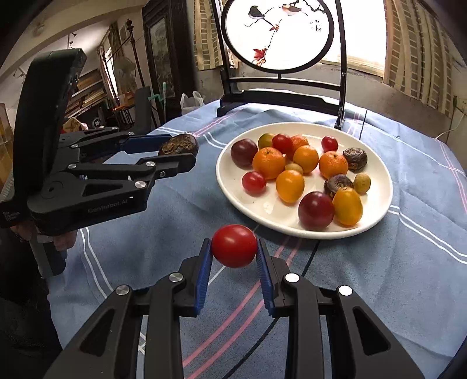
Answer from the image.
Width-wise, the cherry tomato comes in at 30 millimetres.
